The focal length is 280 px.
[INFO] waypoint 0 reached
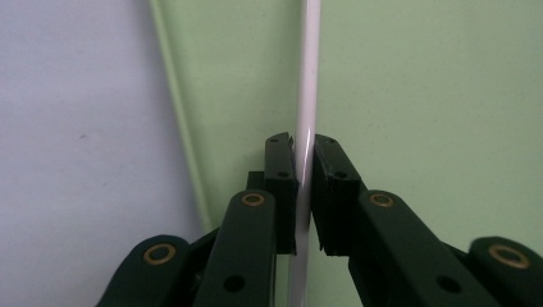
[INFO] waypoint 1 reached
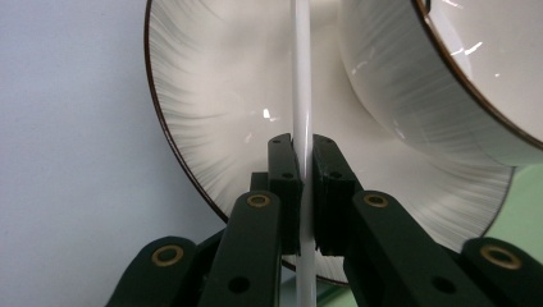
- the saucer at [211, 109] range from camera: 113 millimeters.
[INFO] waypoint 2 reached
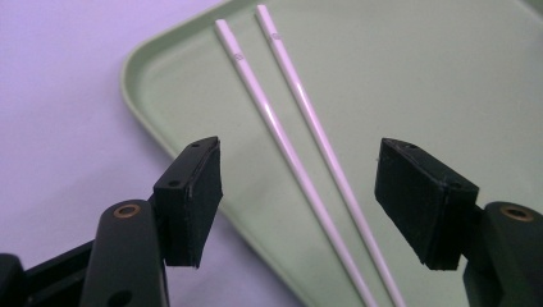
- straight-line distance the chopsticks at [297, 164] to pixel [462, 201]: 101 millimeters.
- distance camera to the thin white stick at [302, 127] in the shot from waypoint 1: 95 millimeters.
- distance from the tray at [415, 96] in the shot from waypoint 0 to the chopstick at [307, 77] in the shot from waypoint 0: 67 millimeters.
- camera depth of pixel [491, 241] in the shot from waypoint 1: 62 millimeters.
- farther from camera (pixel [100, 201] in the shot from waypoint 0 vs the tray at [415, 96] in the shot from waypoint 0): The tray at [415, 96] in the shot from waypoint 0.
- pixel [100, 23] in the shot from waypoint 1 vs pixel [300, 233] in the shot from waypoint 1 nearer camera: Pixel [300, 233] in the shot from waypoint 1.
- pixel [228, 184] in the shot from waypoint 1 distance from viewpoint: 100 millimeters.
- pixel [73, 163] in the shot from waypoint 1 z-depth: 105 millimeters.
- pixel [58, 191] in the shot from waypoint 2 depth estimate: 136 millimeters.
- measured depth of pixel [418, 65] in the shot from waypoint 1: 75 millimeters.
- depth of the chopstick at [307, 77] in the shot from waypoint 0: 95 millimeters.
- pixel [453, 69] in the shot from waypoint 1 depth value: 69 millimeters.
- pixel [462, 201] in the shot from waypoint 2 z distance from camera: 69 millimeters.
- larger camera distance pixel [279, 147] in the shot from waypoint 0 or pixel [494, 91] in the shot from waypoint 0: Pixel [494, 91] in the shot from waypoint 0.
